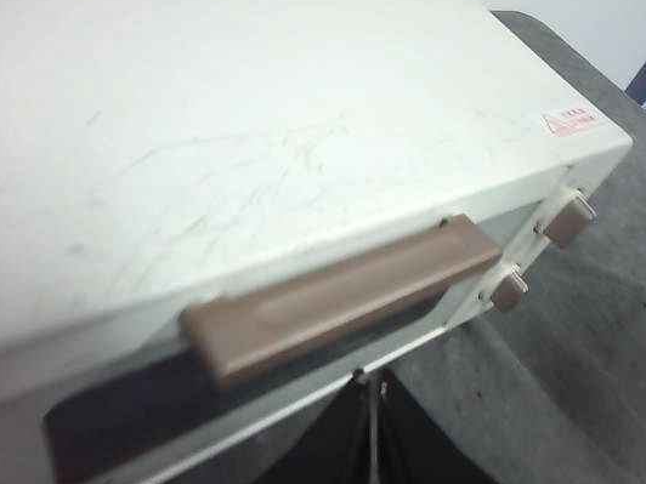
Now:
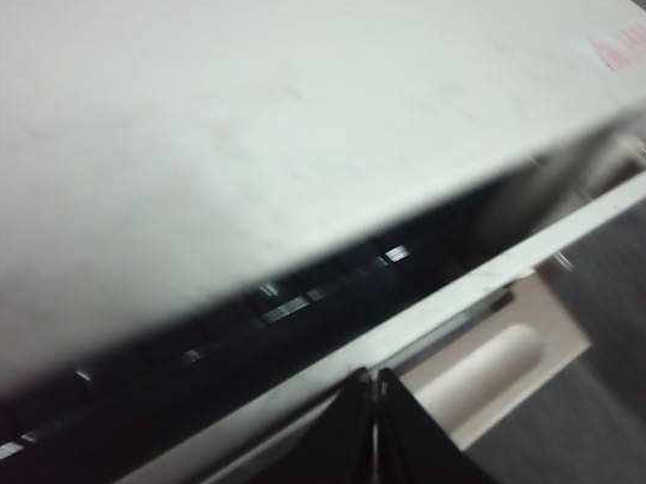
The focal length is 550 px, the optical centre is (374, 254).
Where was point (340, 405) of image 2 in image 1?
on the gripper
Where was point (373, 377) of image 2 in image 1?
on the gripper
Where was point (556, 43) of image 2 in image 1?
[518, 114]
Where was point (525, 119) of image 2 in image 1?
[494, 161]
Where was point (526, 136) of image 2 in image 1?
[494, 172]
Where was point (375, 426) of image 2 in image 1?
on the gripper
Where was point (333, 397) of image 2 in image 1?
on the gripper
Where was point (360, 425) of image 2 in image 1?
on the gripper
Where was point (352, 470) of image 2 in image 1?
on the gripper
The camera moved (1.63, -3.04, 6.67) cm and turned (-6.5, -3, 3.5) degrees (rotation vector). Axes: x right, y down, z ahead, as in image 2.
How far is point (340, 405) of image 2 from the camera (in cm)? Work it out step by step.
Match in image 1: it moves with the camera, so can't triangulate
Depth: about 9.9 cm
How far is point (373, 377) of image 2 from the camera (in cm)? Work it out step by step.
Match in image 1: it moves with the camera, so can't triangulate
Depth: about 11.5 cm
